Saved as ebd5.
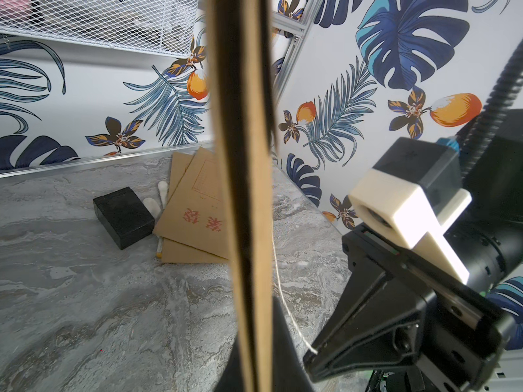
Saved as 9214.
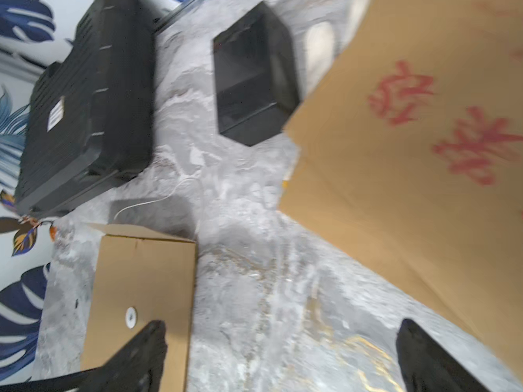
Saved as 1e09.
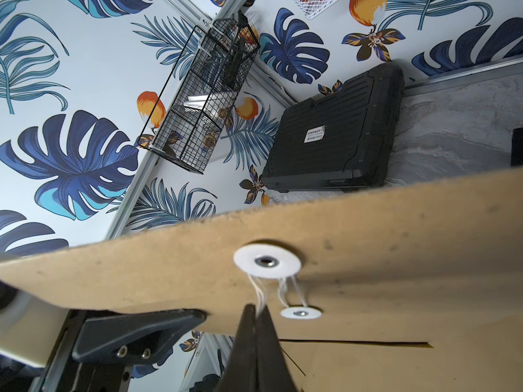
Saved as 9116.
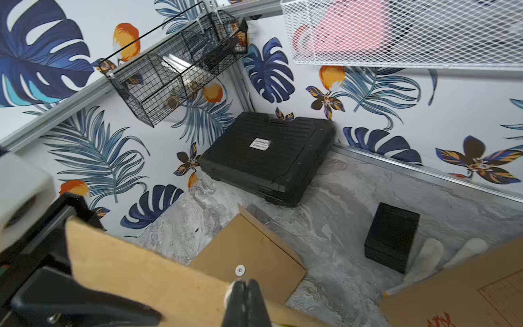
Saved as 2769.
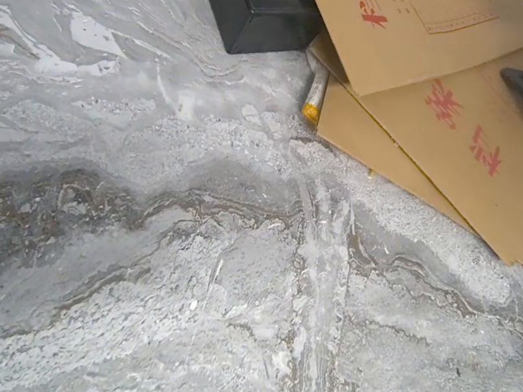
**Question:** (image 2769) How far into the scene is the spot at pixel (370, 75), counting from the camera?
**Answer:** Around 32.1 cm.

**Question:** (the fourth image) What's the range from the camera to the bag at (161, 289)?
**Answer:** Around 12.0 cm.

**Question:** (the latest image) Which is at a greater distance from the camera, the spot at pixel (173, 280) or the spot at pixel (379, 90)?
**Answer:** The spot at pixel (379, 90).

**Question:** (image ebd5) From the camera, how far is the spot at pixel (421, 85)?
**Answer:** Around 53.0 cm.

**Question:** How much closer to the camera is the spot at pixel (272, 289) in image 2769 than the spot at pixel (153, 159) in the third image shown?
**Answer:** 31.5 cm.

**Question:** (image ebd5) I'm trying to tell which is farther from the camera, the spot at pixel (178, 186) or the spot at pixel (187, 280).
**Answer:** The spot at pixel (178, 186).

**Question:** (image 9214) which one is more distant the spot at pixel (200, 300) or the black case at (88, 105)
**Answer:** The black case at (88, 105).

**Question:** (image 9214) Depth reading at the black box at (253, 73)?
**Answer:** Around 23.0 cm.

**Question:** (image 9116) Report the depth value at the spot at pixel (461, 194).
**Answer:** Around 50.9 cm.

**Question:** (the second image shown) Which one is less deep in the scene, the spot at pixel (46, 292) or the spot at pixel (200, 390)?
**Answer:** The spot at pixel (200, 390).

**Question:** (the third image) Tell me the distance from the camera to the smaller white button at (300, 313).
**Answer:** Around 14.4 cm.

